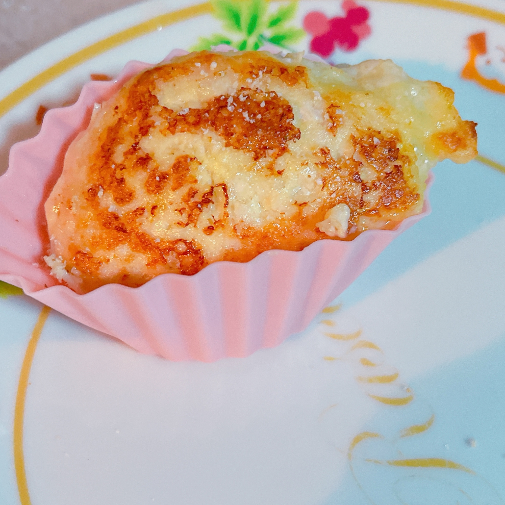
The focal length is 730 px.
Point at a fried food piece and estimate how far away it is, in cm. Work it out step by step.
Pixel: (245, 163)
Edge pixels: (45, 209), (472, 124)
Apparent size = √((472 − 45)² + (209 − 124)²) = 435 px
Actual size ≈ 7.2 cm
Depth = focal length × actual size ÷ apparent size = 730 × 7.2 ÷ 435 = 12.1 cm
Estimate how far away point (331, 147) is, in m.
0.121
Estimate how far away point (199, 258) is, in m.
0.119
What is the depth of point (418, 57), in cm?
16.4
